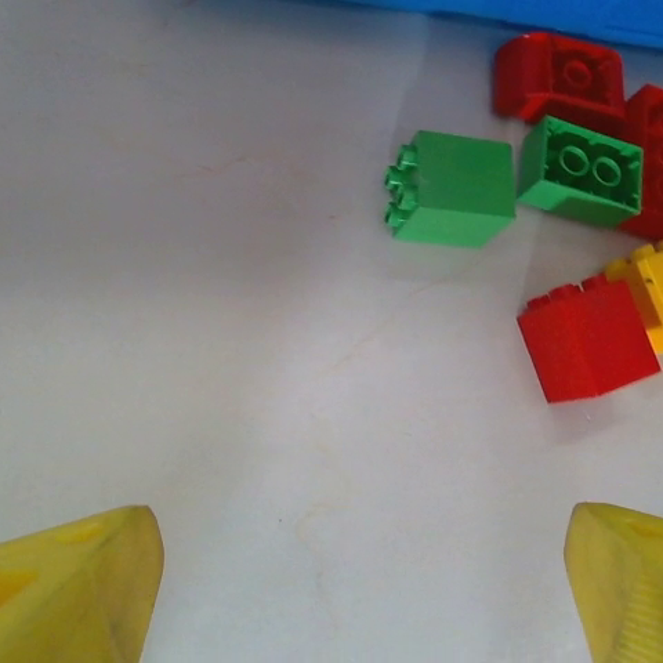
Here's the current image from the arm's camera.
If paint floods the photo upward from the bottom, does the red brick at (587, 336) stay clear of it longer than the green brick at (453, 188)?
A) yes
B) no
B)
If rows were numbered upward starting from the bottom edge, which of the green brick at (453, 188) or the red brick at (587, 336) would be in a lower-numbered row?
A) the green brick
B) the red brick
B)
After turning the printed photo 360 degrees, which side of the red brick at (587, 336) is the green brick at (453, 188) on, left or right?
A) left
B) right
A)
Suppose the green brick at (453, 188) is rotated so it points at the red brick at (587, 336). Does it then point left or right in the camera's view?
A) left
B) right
B)
